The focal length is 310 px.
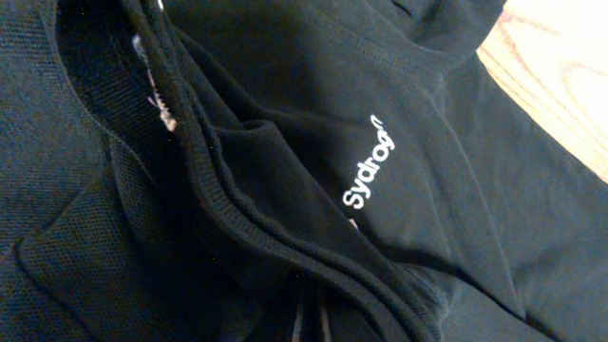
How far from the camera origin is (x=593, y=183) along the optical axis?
0.846 feet

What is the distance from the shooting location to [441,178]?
19.5 cm

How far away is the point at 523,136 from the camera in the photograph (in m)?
0.240

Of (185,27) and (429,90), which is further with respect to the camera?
(429,90)

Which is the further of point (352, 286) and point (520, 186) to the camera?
point (520, 186)

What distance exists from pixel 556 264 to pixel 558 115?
0.415 ft

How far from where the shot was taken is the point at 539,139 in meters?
0.245

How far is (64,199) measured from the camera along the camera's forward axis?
0.350 feet

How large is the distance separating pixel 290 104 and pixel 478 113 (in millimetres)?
150

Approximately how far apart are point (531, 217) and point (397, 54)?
16.9cm

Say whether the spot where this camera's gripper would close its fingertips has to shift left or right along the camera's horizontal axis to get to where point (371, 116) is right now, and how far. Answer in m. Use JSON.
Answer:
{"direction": "right", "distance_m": 0.038}

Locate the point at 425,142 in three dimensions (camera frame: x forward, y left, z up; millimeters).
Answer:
(191, -74, 18)

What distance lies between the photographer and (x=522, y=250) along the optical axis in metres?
0.228

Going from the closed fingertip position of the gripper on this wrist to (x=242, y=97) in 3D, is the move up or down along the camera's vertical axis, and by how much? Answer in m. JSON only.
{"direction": "up", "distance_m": 0.069}

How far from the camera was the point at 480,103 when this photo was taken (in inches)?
8.92

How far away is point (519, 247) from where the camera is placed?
0.227 meters

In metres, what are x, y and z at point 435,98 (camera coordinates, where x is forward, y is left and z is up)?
(0.201, -0.084, 0.048)

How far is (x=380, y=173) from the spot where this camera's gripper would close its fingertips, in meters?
0.091

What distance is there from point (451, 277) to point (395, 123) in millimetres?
100

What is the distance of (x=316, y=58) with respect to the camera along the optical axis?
0.550 ft

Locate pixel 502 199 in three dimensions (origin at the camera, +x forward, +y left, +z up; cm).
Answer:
(22.9, -14.6, -2.1)

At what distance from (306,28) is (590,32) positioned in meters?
0.327

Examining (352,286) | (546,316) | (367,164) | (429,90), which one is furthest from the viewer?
(546,316)

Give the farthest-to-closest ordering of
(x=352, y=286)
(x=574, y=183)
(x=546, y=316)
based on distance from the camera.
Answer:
(x=574, y=183), (x=546, y=316), (x=352, y=286)

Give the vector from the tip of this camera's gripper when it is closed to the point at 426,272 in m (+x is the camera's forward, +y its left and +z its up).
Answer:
(0.082, -0.070, -0.024)

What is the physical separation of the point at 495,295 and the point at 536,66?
0.638 feet
